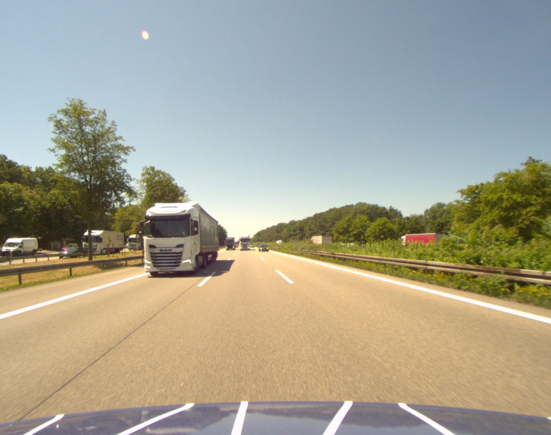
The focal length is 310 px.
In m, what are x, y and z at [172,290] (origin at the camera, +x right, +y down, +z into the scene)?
(-3.93, 2.73, 10.97)

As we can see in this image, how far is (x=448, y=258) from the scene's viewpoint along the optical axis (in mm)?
12007

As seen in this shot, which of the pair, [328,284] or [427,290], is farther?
[328,284]

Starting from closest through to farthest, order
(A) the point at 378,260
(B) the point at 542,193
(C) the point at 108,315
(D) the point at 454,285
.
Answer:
(C) the point at 108,315 → (D) the point at 454,285 → (A) the point at 378,260 → (B) the point at 542,193

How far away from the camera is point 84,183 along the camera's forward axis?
27.7m

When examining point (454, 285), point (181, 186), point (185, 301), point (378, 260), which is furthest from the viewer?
point (181, 186)

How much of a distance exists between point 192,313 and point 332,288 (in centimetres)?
536

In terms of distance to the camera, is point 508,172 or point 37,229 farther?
point 37,229

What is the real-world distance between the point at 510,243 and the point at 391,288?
3.59m

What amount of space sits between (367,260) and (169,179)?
32.7 m

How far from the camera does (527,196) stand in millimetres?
35653

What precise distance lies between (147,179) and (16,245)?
20103 millimetres

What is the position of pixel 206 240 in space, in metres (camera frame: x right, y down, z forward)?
(-4.80, 1.58, 20.41)

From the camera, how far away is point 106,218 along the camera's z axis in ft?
86.6

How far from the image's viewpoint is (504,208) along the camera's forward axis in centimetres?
3619

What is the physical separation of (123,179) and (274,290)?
2465 centimetres

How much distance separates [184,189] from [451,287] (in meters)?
40.6

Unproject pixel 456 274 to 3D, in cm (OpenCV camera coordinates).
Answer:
(579, 189, 1050)

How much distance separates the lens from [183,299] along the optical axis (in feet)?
29.4

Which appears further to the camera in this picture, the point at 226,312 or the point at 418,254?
the point at 418,254

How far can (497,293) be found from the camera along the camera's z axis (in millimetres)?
8507

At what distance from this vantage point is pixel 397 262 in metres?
14.3

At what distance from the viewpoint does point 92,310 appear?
7.43 metres
